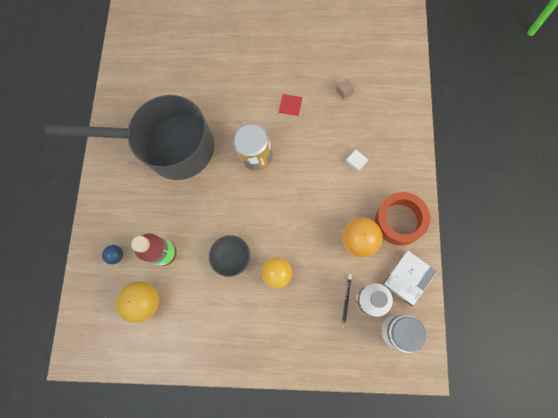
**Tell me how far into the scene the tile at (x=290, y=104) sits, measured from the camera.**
Around 1005 millimeters.

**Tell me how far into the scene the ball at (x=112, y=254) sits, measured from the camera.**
Around 915 millimeters.

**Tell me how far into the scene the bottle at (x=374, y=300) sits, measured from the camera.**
Around 758 millimeters.

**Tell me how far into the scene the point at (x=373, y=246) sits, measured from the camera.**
Around 848 millimeters.

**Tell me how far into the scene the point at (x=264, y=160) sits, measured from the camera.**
Around 921 millimeters.

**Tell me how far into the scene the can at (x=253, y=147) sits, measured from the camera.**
Around 872 millimeters.

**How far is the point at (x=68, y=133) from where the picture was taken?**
912 millimeters or so.

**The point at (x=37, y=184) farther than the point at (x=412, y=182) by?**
The point at (x=37, y=184) sits 748 millimeters further back.

